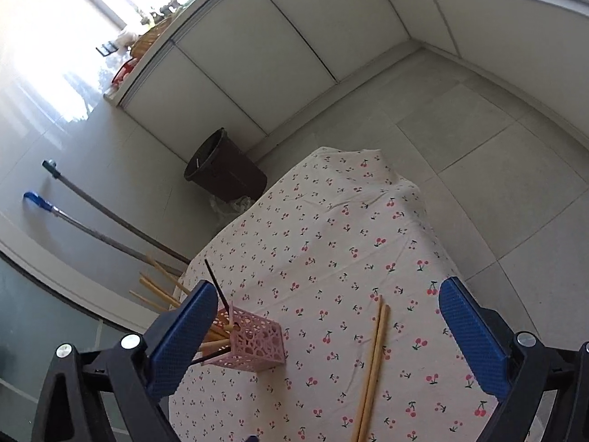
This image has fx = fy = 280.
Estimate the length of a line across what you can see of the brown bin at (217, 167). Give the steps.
True span ≈ 21.2 cm
Opposite edges: (207, 191), (246, 156)
Apparent span = √((246 − 207)² + (191 − 156)²) = 52 px
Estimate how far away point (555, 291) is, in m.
0.377
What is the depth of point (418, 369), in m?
0.249
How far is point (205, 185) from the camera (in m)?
1.034
